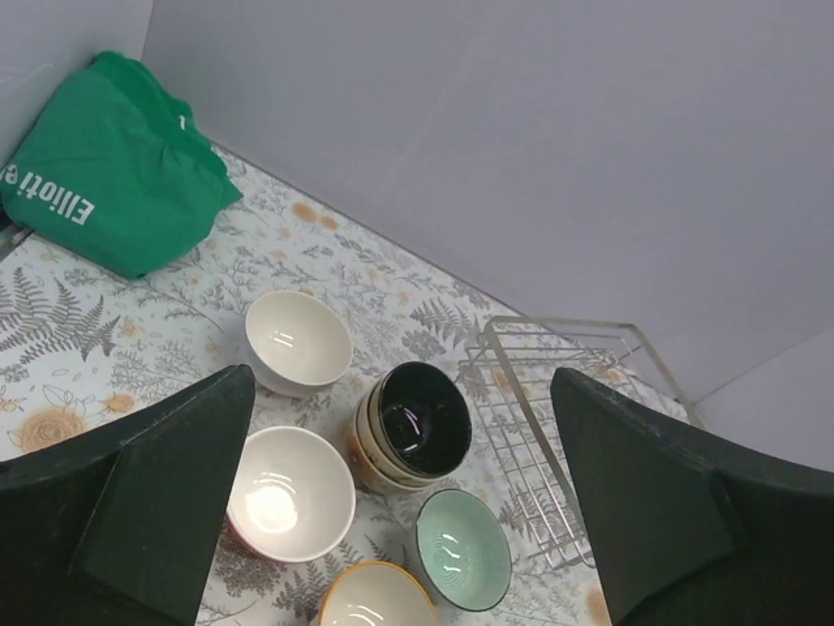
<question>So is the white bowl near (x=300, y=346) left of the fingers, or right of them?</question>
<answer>left</answer>
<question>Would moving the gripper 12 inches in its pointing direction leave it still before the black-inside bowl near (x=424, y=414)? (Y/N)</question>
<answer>N</answer>
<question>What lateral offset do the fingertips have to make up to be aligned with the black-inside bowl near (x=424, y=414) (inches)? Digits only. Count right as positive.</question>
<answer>+0.7</answer>
